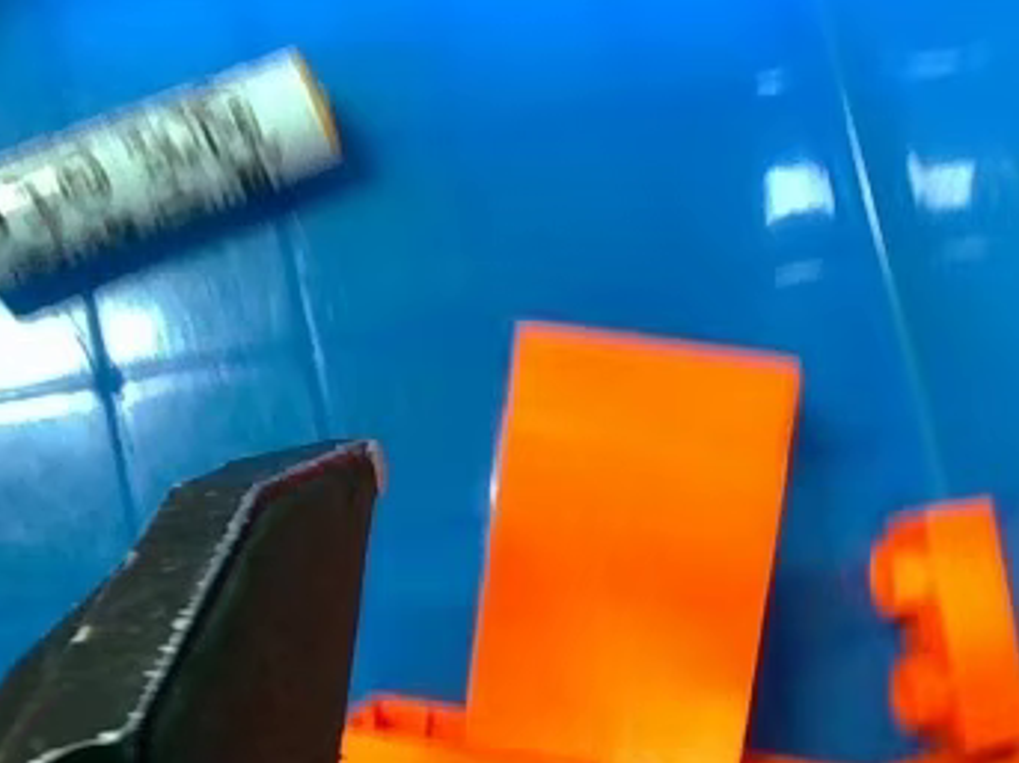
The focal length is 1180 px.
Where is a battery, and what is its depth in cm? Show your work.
Location: (69, 197)
Opposite edges: (110, 113), (155, 236)
Span in pixels = sqrt((155 - 110)**2 + (236 - 113)**2) = 131 px
Physical span ~ 1.5 cm
Depth = focal length * physical span / span in pixels = 1180 * 1.5 / 131 = 13.5 cm
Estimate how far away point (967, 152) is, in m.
0.170
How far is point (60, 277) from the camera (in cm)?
14.7
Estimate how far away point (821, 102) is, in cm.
16.8
